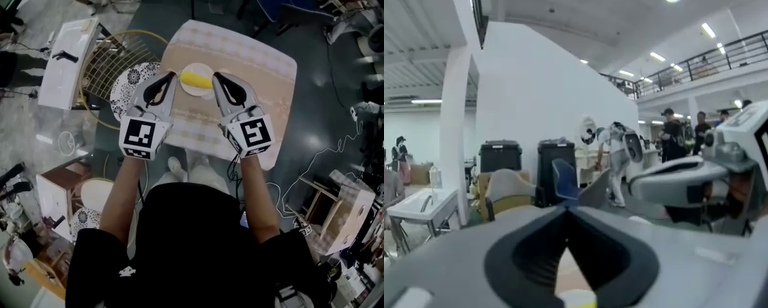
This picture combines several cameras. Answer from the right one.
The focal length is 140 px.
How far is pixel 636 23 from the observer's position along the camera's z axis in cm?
451.9

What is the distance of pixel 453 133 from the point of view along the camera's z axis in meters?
1.34

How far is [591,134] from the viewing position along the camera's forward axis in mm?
3305

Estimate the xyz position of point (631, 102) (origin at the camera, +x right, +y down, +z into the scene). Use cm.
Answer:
(166.5, -146.8, 393.5)

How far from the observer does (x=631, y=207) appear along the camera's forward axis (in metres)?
2.25

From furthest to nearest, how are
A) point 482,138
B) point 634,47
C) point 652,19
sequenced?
point 634,47 → point 652,19 → point 482,138

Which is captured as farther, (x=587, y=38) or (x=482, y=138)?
(x=587, y=38)

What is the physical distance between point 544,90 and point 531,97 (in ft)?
1.01

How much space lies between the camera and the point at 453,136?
4.437 feet

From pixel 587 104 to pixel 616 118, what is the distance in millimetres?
932

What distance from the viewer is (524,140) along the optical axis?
2.60 metres

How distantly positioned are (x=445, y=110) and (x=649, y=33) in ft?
23.88

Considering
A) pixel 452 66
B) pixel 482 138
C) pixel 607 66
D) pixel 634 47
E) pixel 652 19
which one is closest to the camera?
pixel 452 66

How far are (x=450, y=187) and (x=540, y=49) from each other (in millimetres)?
3124

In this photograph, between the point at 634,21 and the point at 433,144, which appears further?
the point at 634,21

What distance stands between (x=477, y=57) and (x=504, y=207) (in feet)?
8.16

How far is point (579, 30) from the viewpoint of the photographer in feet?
16.78

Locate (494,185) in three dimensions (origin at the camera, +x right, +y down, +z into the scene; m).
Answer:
(-0.733, 0.307, 1.177)

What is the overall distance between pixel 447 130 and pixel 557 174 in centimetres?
144.1

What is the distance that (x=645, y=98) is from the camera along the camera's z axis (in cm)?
534.9

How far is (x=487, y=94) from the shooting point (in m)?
2.23

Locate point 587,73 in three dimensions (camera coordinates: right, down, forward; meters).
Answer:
(0.325, -1.973, 3.188)

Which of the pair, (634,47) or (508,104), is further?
(634,47)
